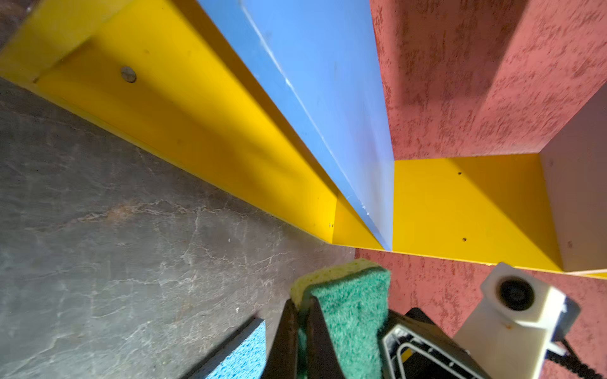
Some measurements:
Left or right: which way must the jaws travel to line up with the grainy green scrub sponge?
right
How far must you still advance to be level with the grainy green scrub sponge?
1.0 cm
